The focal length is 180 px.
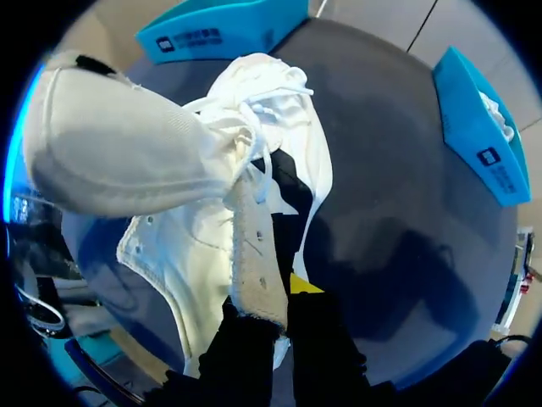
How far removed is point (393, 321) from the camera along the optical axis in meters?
0.204

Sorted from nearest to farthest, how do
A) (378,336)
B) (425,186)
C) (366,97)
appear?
(378,336)
(425,186)
(366,97)

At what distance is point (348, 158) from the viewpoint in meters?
0.236

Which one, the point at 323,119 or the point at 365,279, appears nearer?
the point at 365,279

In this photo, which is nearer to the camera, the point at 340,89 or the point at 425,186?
the point at 425,186

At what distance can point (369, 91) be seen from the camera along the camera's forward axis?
0.822 ft

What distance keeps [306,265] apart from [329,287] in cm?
4.6

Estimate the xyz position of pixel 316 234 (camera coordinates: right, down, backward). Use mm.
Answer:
(43, 33, -226)

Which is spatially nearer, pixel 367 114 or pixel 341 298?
pixel 341 298

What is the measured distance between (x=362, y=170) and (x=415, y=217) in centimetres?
11.6

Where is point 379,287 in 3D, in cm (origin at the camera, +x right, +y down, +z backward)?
(14.0, 11.5, -21.3)

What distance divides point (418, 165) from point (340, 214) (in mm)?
174

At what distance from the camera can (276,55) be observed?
265 millimetres

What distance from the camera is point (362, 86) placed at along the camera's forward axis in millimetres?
252

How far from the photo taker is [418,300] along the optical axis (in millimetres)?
206

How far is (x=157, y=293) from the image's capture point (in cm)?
21.8

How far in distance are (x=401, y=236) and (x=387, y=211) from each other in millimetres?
46

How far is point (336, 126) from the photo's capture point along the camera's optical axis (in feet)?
0.795

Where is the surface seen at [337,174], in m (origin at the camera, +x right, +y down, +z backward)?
(0.075, -0.047, -0.234)

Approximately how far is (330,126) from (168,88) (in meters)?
0.359

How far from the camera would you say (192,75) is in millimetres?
268

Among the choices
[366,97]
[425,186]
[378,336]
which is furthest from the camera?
[366,97]

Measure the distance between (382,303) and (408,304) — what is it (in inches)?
2.32
